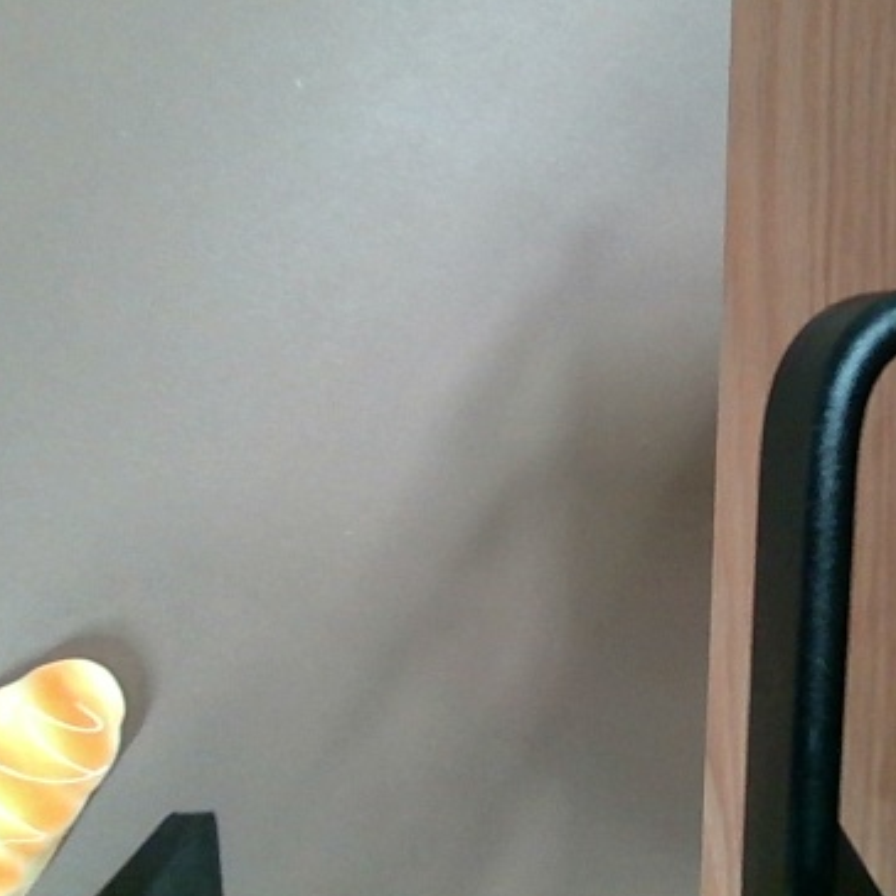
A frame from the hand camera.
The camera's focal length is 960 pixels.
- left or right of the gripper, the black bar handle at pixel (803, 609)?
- My answer: right.
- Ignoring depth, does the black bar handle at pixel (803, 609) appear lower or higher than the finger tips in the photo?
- The black bar handle at pixel (803, 609) is higher in the photo.
